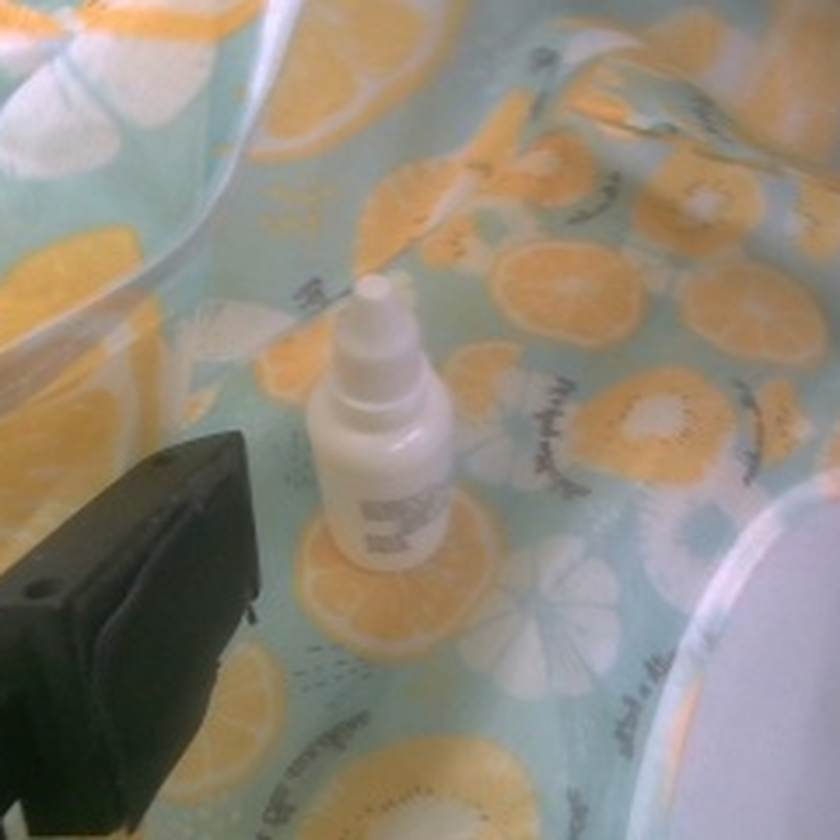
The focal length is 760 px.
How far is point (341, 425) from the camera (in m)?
0.150
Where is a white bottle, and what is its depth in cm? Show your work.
Location: (376, 404)
Edge pixels: (309, 423), (449, 423)
Span in the image = 449 - 309 = 140 px
Physical span ≈ 2.8 cm
Distance from the camera = focal length · physical span / span in the image = 760 · 2.8 / 140 = 15.2 cm
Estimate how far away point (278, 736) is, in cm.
16.0
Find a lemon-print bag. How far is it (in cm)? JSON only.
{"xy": [666, 264], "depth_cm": 26.2}
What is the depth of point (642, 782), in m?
0.162
